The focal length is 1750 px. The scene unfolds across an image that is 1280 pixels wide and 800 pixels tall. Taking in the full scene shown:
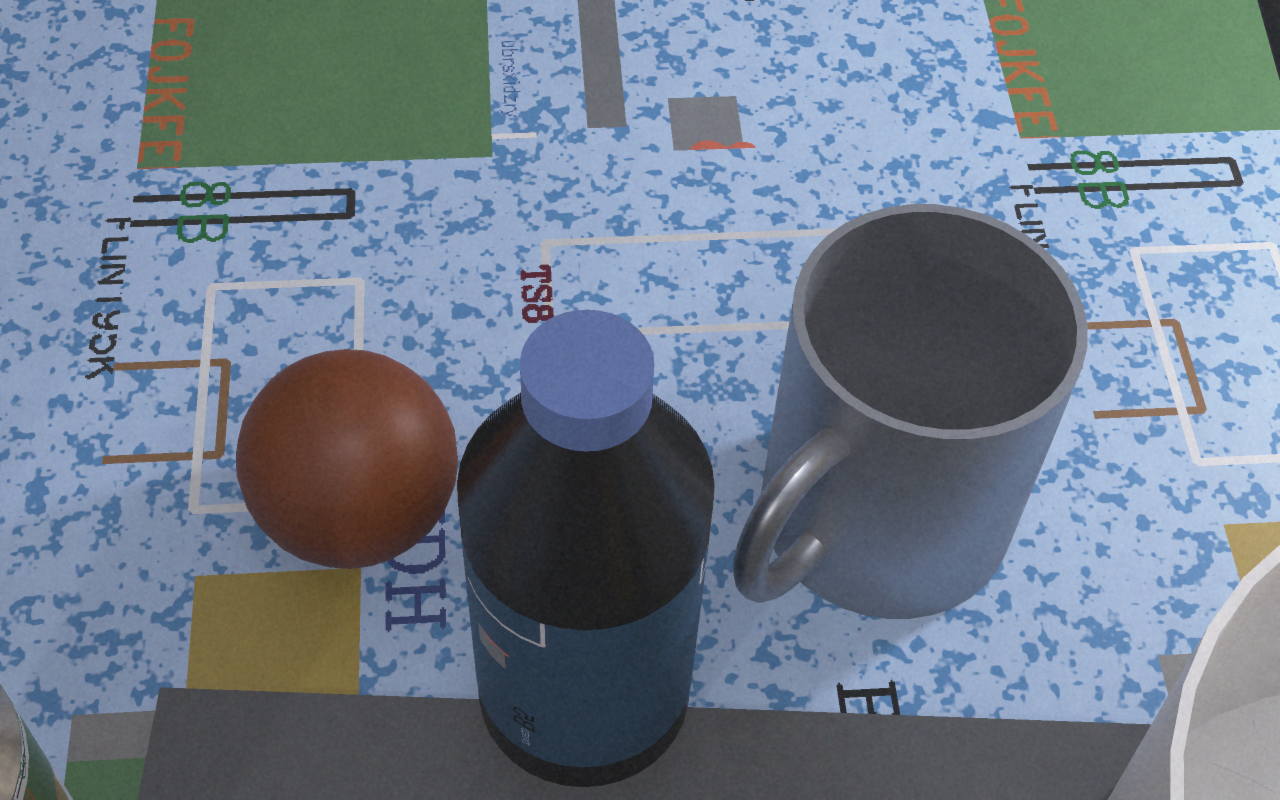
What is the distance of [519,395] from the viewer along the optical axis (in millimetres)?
421

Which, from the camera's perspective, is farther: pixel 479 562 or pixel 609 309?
pixel 609 309

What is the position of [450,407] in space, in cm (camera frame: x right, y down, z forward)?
(-6.3, 0.3, 58.4)

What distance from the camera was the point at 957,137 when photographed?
661 millimetres

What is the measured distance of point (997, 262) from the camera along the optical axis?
51.2 cm

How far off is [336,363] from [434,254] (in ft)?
0.377

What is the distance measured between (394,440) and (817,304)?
0.130 m

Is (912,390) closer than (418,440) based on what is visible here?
No

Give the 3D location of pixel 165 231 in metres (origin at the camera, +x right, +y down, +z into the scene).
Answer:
(-0.169, -0.060, 0.623)

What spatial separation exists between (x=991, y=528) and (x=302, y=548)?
20.2 cm

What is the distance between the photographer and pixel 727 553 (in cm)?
55.5

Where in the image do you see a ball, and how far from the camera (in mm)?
[346, 458], 499 mm

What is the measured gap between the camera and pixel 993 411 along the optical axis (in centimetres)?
55.7

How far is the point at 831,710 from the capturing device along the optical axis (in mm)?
526

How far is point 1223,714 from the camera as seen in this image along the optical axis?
523 mm

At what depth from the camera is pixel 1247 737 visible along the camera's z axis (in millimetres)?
519

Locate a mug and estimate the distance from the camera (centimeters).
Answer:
(920, 358), 56.2 centimeters

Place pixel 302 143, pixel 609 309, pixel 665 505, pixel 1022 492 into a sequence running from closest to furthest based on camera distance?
1. pixel 665 505
2. pixel 1022 492
3. pixel 609 309
4. pixel 302 143

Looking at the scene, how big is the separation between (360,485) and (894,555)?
157 millimetres
